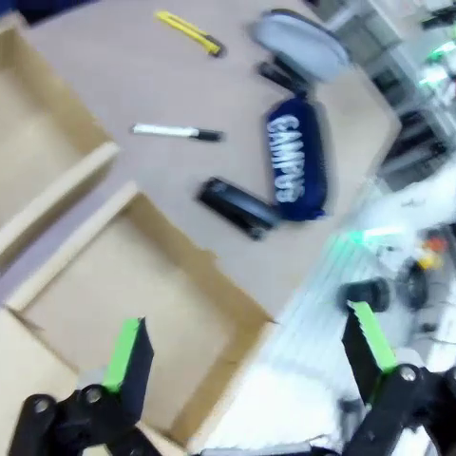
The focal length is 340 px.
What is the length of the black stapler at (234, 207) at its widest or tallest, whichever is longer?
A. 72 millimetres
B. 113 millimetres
B
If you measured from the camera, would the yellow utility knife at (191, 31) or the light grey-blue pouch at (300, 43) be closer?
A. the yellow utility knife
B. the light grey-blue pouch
A
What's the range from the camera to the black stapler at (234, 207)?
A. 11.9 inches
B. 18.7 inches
B
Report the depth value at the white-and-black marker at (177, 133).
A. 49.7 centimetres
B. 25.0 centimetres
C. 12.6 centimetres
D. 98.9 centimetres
A
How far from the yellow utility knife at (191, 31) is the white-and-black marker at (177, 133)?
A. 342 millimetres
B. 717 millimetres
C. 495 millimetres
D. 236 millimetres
D
